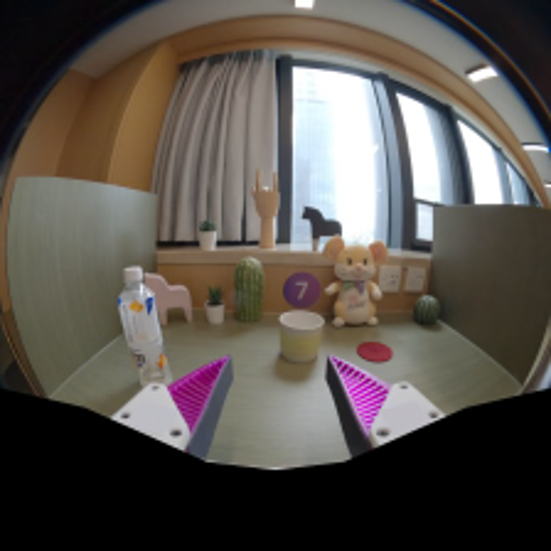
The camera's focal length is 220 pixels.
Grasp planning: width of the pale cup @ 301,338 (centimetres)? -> 7.8 centimetres wide.
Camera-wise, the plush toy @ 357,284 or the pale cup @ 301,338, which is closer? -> The pale cup is nearer.
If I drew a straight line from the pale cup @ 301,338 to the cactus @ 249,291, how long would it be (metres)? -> It comes to 0.234 metres.
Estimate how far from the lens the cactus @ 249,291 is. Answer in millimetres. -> 587 millimetres.
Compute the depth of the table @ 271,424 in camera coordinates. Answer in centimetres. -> About 25.8 centimetres.
